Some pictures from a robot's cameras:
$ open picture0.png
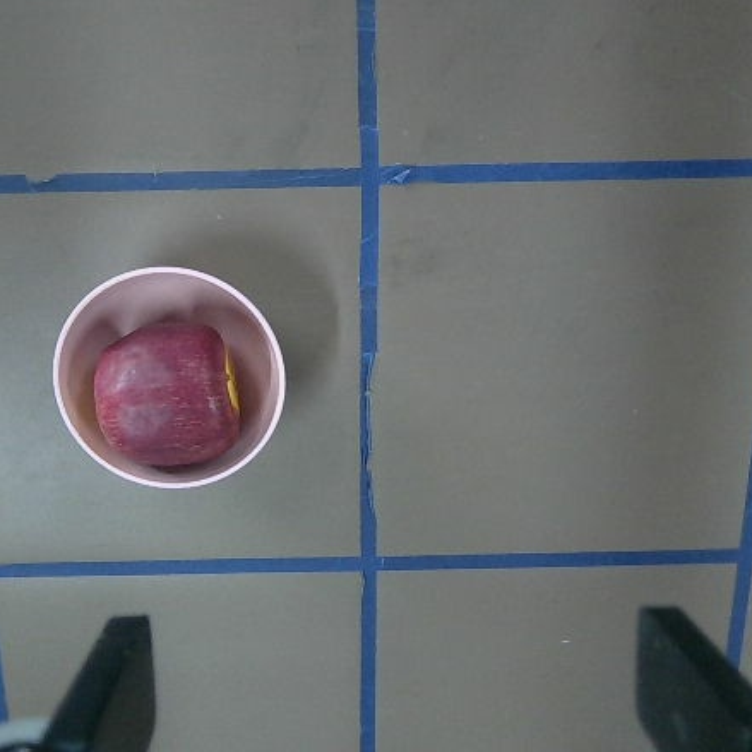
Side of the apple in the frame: left.
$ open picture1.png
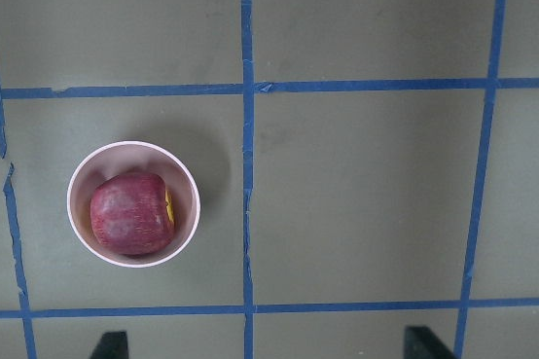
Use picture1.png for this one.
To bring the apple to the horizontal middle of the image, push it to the right.
